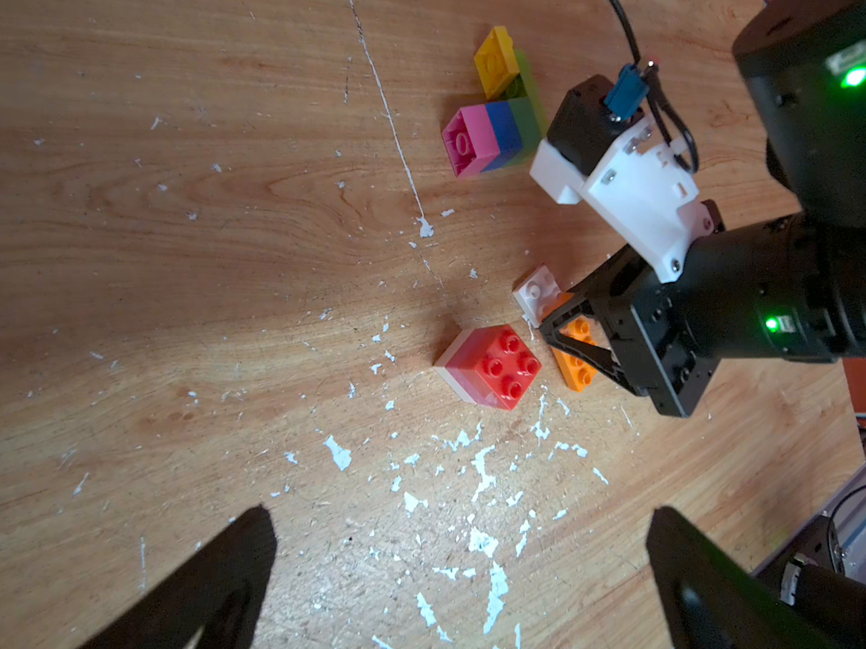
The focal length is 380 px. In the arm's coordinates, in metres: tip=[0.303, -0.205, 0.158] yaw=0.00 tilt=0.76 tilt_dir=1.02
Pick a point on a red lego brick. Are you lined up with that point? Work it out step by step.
Red lego brick: at (492, 367)
Spot straight below the gripper: (348, 440)
Error right in the image ≈ 0.060 m
Error up in the image ≈ 0.039 m
Image right, in the arm's axes = (cos(yaw), sin(yaw)) = (cos(0.00), sin(0.00)) = (1.000, 0.000)
Image up, in the arm's axes = (-sin(yaw), cos(yaw)) = (0.000, 1.000)
Move = error right * image right + error up * image up = 0.060 * (1.000, 0.000) + 0.039 * (0.000, 1.000) = (0.060, 0.039) m
Goal = tip + move = (0.303, -0.205) + (0.060, 0.039) = (0.363, -0.166) m
Length of the move = sqrt(0.060^2 + 0.039^2) = 0.072 m
Lined up (within 0.02 m)? 0.072 >= 0.02, so no
